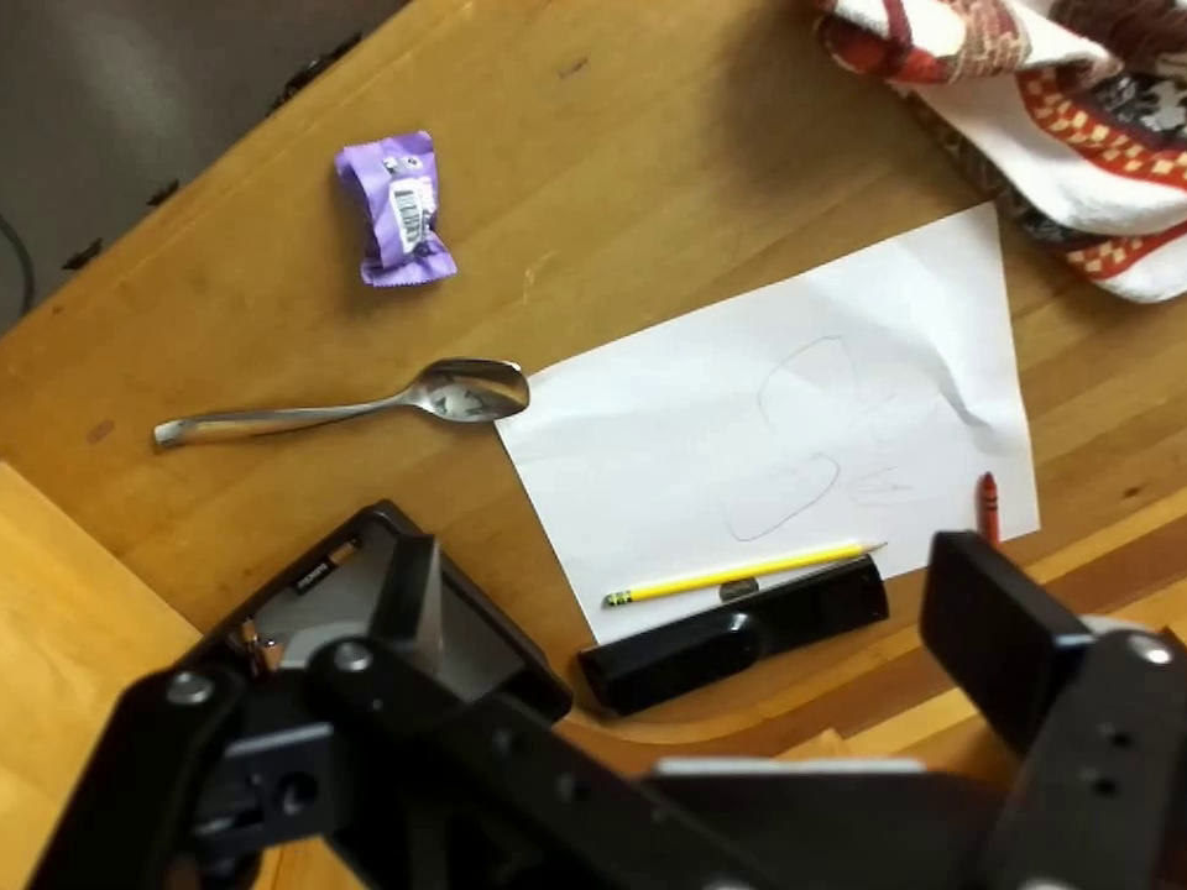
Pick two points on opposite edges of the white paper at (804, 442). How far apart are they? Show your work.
Actual size: about 28.1 cm
Endpoints: (548, 538), (1015, 365)
Size in pixels = sqrt((1015 - 548)^2 + (538 - 365)^2) = 498 px
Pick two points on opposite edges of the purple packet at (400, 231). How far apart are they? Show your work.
Actual size: about 6.9 cm
Endpoints: (380, 140), (412, 286)
Size in pixels = sqrt((412 - 380)^2 + (286 - 140)^2) = 149 px
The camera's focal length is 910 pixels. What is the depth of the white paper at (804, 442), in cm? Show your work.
Depth = focal length * actual size / size in pixels = 910 * 28.1 / 498 = 51.3 cm
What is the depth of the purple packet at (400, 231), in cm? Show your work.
Depth = focal length * actual size / size in pixels = 910 * 6.9 / 149 = 42.1 cm
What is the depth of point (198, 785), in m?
0.093
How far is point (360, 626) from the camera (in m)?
0.561
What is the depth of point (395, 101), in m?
0.423
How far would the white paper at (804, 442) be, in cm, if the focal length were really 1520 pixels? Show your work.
Depth = focal length * actual size / size in pixels = 1520 * 28.1 / 498 = 85.8 cm
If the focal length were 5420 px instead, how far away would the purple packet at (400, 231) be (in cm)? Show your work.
Depth = focal length * actual size / size in pixels = 5420 * 6.9 / 149 = 251.0 cm
